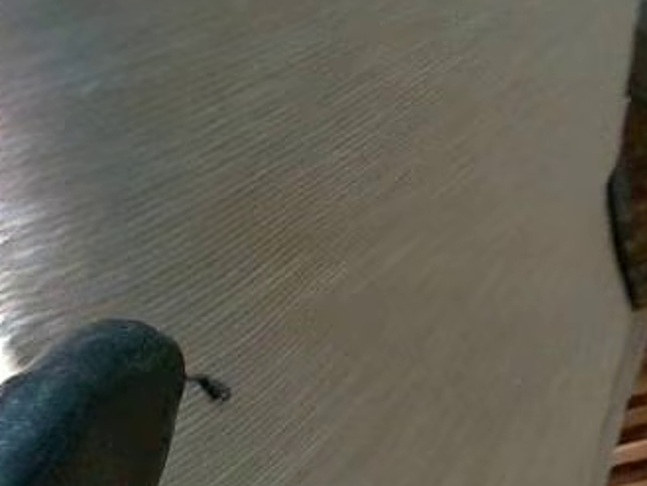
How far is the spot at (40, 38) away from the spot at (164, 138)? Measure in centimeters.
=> 2.9
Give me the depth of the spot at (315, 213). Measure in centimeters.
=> 19.3
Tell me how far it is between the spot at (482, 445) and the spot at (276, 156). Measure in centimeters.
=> 13.6
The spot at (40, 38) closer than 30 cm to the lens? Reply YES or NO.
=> YES
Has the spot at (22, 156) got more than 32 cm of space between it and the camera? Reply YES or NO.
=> NO
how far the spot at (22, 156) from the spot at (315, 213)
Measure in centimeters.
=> 6.8
